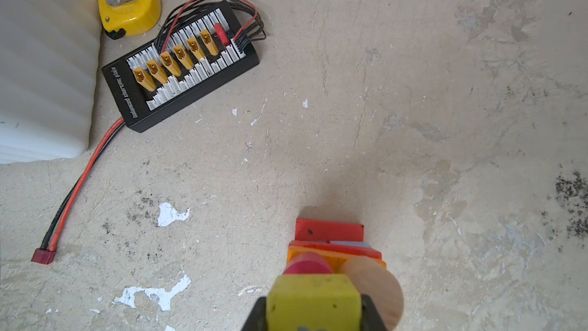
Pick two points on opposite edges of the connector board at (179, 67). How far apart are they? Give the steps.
True size ≈ 6.1 cm
Edge pixels: (166, 44), (197, 99)
Apparent size = √((197 - 166)² + (99 - 44)²) = 63 px
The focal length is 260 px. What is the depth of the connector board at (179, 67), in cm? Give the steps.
Distance = focal length · true size / apparent size = 260 · 6.1 / 63 = 25.2 cm
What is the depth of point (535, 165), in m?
0.248
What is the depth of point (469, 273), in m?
0.233
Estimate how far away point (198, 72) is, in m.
0.251
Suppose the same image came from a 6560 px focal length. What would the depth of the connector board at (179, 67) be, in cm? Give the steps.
Distance = focal length · true size / apparent size = 6560 · 6.1 / 63 = 635.2 cm
